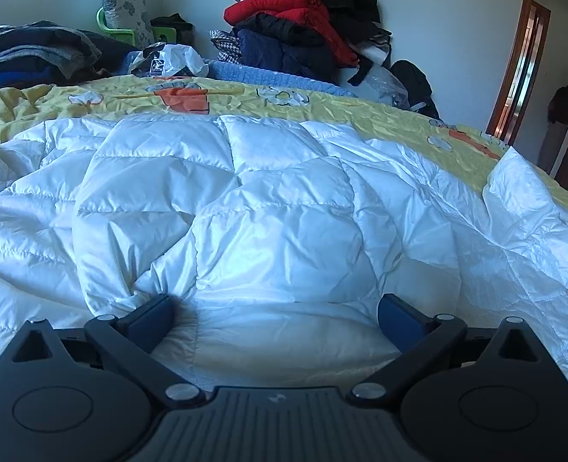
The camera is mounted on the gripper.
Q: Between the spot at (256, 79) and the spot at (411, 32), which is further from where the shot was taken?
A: The spot at (411, 32).
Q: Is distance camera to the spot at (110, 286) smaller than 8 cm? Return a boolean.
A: False
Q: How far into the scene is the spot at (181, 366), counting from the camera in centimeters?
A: About 11.2 cm.
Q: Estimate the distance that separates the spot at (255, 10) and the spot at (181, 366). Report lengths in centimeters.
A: About 164.5 cm.
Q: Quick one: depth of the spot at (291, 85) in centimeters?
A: About 64.0 cm.
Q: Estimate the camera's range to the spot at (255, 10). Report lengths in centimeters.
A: About 129.6 cm.
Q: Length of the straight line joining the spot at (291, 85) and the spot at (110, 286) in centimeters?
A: About 62.2 cm.
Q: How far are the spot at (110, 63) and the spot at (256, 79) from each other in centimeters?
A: About 37.6 cm.
